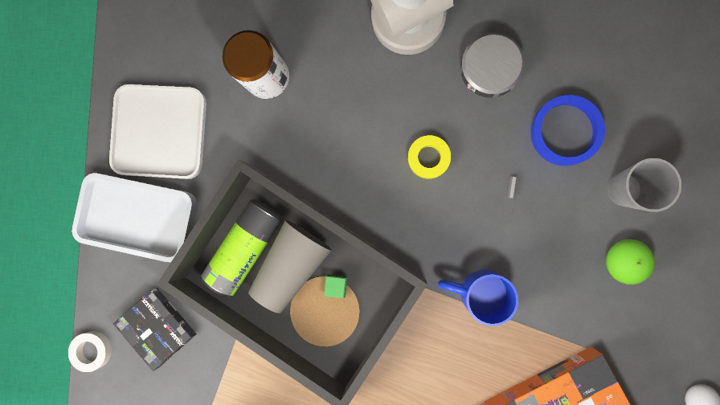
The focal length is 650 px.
The tray at 133,217: less than 30 inches from camera?

No.

what is distance of the can at 492,65 to the camera
Roughly is fine. Spell it out.

Thirty-five inches.

how far away is the coaster at 324,314 from the camera in this shot
Roughly is fine. Spell it out.

Thirty-six inches.

closer one? the spot at pixel 599,96 / the spot at pixel 18,181

The spot at pixel 599,96.

Please determine how far apart the spot at pixel 18,181 and the tray at 133,217 are. Roughly is fine. Spell it out.

Thirty-four inches.

the depth at the spot at pixel 84,83? Roughly is fine. Spell it out.

Sixty-four inches.

Need depth of the spot at pixel 540,362 from the camera. Roughly is fine. Spell it out.

Thirty-five inches.

